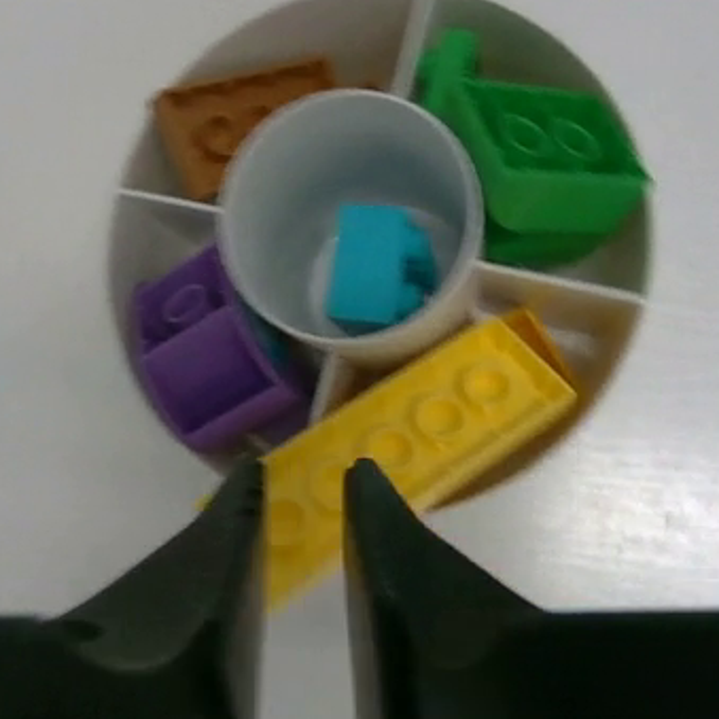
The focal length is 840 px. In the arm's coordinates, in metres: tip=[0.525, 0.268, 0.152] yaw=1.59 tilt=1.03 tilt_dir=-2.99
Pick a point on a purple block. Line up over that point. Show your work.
Purple block: at (208, 374)
Going straight down, the gripper lands at: (401, 478)
Gap right in the picture ≈ -0.039 m
Gap up in the picture ≈ 0.028 m
Picture right, in the arm's axes = (cos(yaw), sin(yaw)) = (cos(1.59), sin(1.59)) = (-0.019, 1.000)
Picture up, in the arm's axes = (-sin(yaw), cos(yaw)) = (-1.000, -0.019)
Move = gap right * picture right + gap up * picture up = -0.039 * (-0.019, 1.000) + 0.028 * (-1.000, -0.019) = (-0.027, -0.040) m
Goal = tip + move = (0.525, 0.268) + (-0.027, -0.040) = (0.498, 0.228) m
Distance to move = sqrt((-0.027)^2 + (-0.040)^2) = 0.048 m
Lined up before the move (within 0.02 m)? 0.048 >= 0.02, so no
